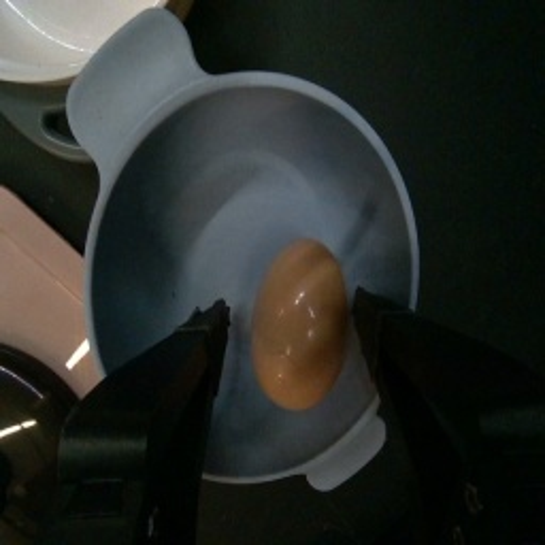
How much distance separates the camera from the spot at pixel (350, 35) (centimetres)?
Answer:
approx. 16.0 cm
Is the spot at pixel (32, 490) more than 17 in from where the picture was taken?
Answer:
no
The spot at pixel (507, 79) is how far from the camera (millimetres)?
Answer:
approx. 171 mm
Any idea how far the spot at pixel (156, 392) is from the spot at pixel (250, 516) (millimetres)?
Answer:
approx. 163 mm
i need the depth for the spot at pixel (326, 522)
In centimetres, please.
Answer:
approx. 21.9 cm
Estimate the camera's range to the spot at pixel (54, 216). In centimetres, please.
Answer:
approx. 16.3 cm
